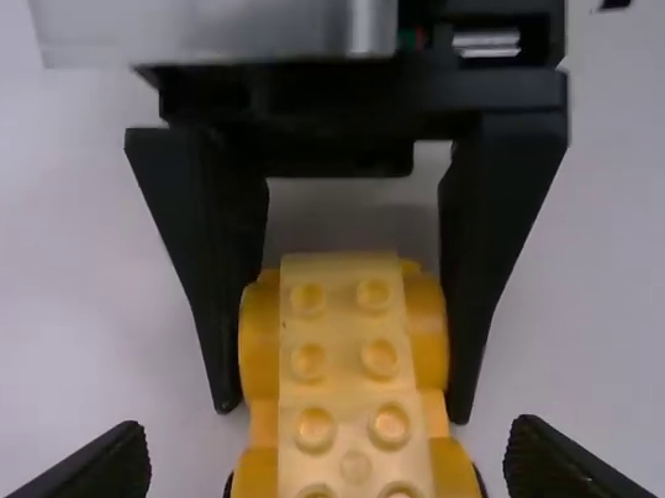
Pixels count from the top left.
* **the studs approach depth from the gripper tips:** 1.0 centimetres
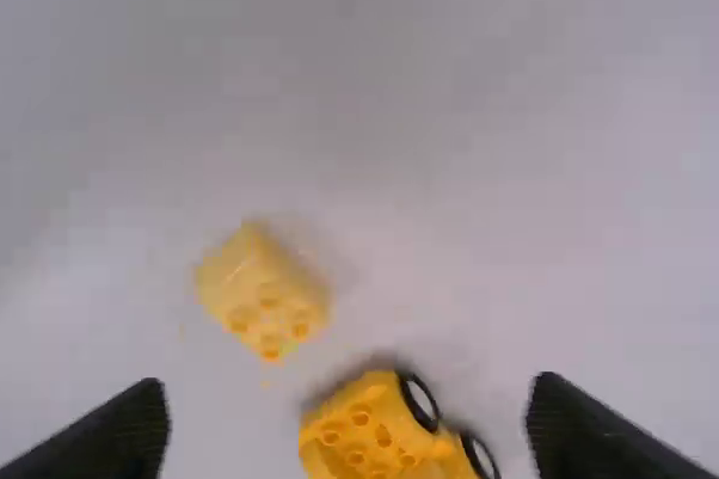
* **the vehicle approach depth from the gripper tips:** 6.3 centimetres
